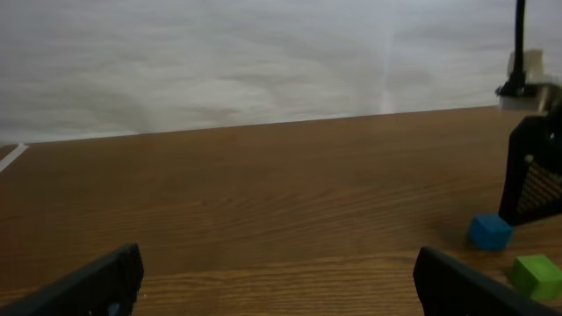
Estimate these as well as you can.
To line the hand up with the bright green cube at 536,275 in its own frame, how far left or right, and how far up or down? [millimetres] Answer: 222 to the right / 128 down
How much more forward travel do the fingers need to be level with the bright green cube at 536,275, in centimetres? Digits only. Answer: 12.0
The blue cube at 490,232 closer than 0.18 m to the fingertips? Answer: nope
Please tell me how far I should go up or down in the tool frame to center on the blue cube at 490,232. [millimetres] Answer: 126 down
